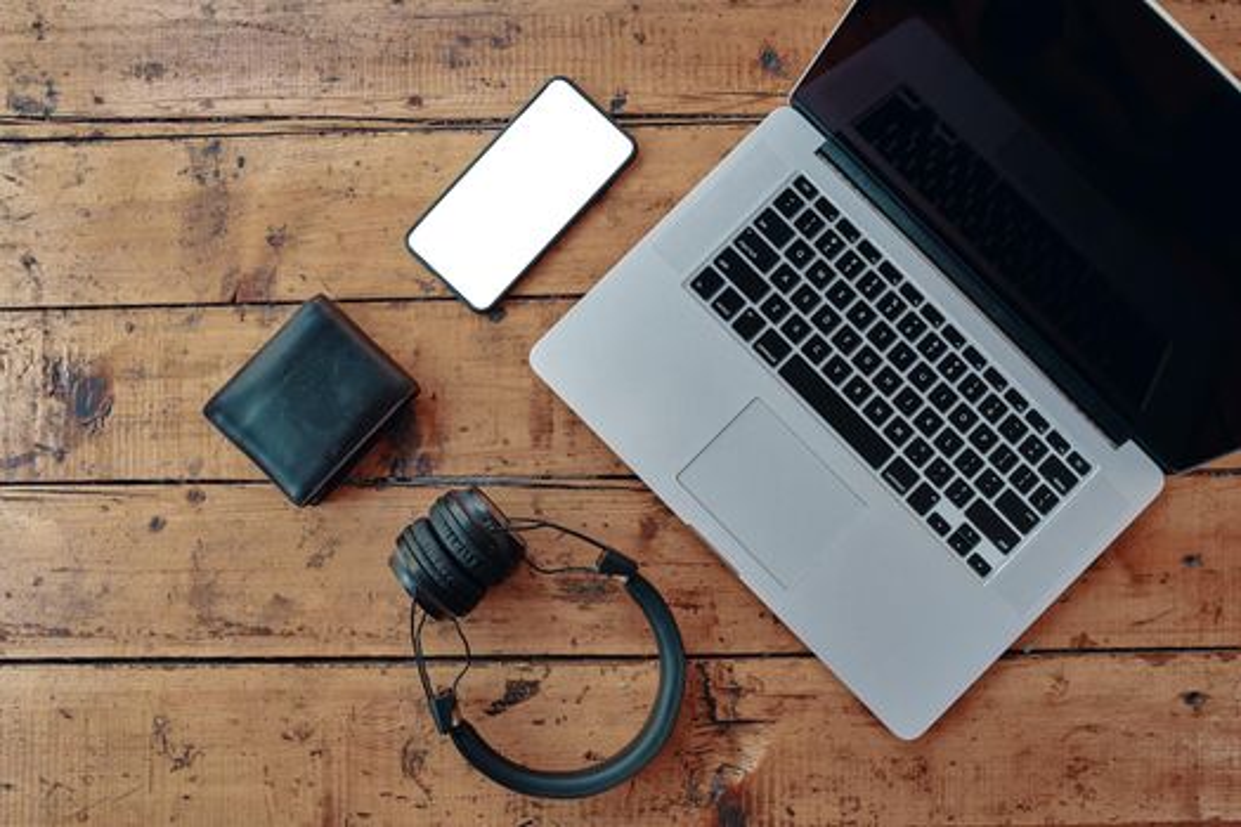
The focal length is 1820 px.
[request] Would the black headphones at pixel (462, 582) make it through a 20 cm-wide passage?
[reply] Yes
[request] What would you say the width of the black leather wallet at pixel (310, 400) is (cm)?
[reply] 11.0 cm or so.
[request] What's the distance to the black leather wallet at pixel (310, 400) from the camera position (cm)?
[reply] Somewhere near 117.8 cm.
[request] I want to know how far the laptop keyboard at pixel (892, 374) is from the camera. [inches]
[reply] Roughly 46.1 in from the viewpoint.
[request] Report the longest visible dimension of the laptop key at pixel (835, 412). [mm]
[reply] close to 90 mm
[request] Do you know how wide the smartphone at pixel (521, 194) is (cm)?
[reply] Just about 7.5 cm.
